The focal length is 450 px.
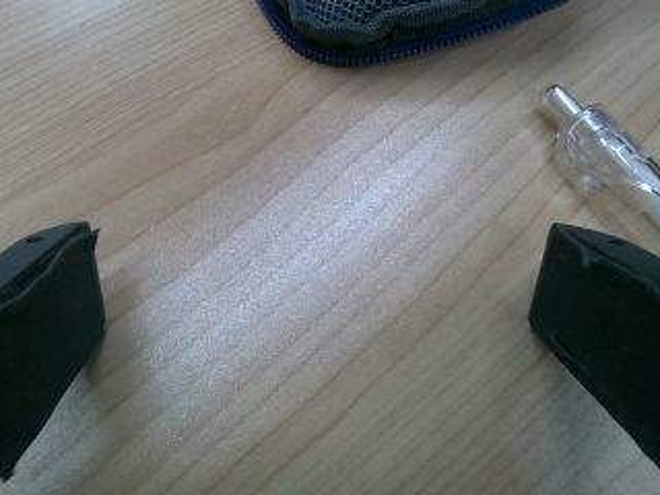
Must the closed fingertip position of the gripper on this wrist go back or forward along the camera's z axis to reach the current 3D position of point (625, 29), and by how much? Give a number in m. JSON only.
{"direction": "forward", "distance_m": 0.029}

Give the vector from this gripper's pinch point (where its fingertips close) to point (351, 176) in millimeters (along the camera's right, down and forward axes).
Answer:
(6, -20, 1)

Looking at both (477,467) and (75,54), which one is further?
(75,54)

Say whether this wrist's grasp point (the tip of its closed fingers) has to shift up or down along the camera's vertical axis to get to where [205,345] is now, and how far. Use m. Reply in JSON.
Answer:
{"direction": "down", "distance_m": 0.019}

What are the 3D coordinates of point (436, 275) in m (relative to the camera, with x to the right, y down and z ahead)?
(0.024, 0.006, 0.104)

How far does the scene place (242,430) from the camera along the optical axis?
0.088 m

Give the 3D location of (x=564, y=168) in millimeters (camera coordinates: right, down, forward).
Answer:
(58, -20, 118)

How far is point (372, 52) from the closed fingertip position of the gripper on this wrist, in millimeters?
55

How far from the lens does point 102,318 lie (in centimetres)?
9.1

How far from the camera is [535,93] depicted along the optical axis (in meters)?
0.128

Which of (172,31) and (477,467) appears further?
(172,31)

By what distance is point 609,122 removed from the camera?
0.374 feet

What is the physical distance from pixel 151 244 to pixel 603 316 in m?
0.090

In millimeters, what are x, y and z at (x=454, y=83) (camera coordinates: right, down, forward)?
(34, -45, 127)

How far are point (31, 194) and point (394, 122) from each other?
0.306 ft

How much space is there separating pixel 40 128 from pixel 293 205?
70 millimetres

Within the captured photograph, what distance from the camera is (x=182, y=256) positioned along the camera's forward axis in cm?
10.0

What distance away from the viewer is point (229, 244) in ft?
0.337

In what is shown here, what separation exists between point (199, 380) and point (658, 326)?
79mm

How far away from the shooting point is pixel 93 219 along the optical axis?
102 millimetres

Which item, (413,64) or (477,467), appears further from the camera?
(413,64)

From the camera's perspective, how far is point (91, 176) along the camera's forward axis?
10.6 centimetres

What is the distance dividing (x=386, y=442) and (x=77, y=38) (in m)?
0.134

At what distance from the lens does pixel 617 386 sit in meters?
0.075

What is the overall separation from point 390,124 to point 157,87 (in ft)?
0.209
